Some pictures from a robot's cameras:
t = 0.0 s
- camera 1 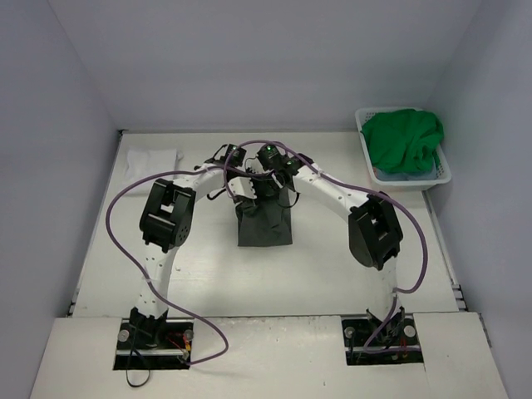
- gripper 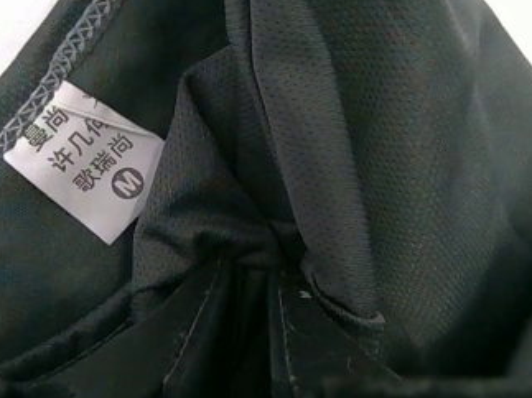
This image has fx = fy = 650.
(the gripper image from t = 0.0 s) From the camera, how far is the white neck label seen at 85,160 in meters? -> 0.133 meters.
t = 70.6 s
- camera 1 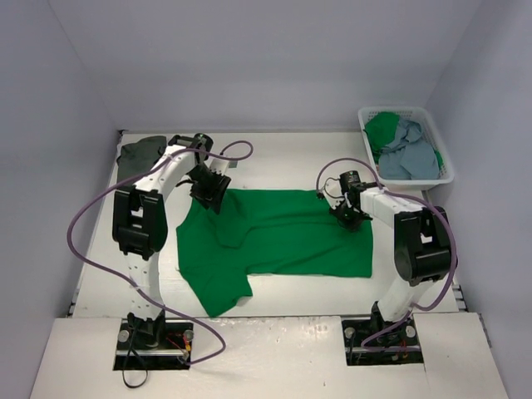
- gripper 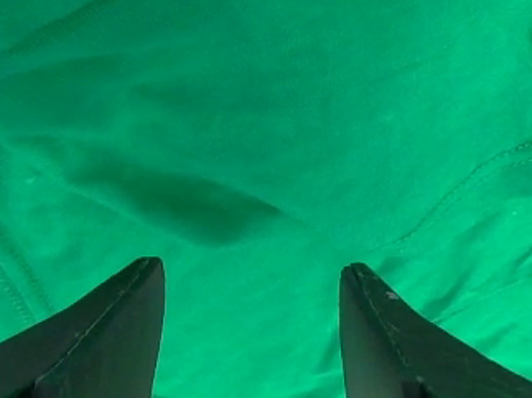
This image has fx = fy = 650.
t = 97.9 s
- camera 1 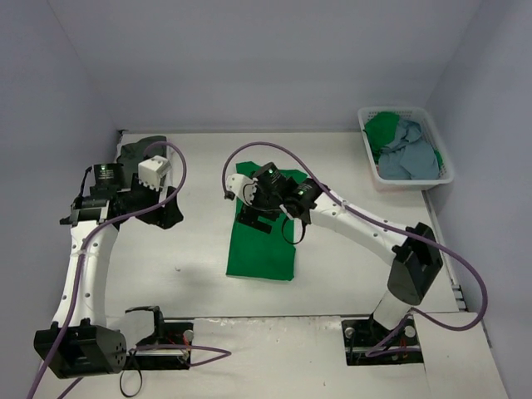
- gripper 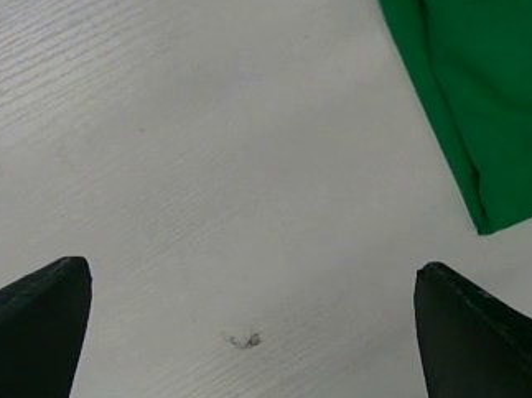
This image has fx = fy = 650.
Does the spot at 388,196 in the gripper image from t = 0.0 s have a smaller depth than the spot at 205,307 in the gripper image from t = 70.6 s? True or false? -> True.
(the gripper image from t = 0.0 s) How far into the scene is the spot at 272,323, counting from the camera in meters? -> 0.106 meters.
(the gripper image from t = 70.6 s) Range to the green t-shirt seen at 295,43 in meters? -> 0.176 meters.
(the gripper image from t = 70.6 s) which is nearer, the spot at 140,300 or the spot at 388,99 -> The spot at 140,300.
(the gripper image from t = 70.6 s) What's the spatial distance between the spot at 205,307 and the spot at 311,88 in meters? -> 0.098 meters.
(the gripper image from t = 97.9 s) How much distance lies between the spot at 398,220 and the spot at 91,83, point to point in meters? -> 0.184 meters.
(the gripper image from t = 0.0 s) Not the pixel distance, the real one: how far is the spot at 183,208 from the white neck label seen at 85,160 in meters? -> 0.023 meters.
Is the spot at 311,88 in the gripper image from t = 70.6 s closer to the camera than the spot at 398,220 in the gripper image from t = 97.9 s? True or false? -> True.
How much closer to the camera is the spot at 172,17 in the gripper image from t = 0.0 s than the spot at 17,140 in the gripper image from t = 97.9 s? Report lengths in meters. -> 0.196 meters.
